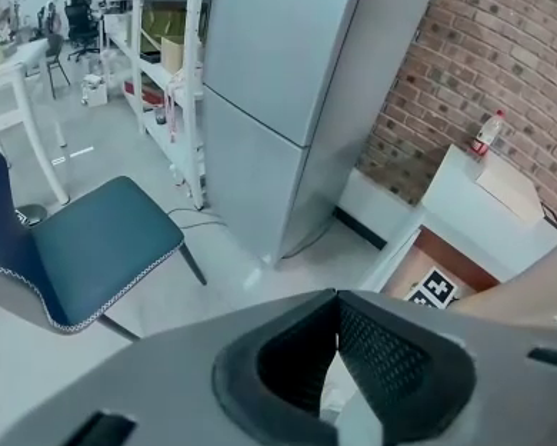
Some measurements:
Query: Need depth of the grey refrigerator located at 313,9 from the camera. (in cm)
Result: about 31.3 cm
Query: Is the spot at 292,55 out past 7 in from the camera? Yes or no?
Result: yes
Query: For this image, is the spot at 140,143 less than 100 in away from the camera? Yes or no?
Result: yes
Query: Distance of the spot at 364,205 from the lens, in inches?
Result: about 45.5 in
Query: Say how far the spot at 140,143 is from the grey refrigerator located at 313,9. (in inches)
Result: about 64.9 in
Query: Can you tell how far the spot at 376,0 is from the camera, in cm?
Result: about 30.2 cm
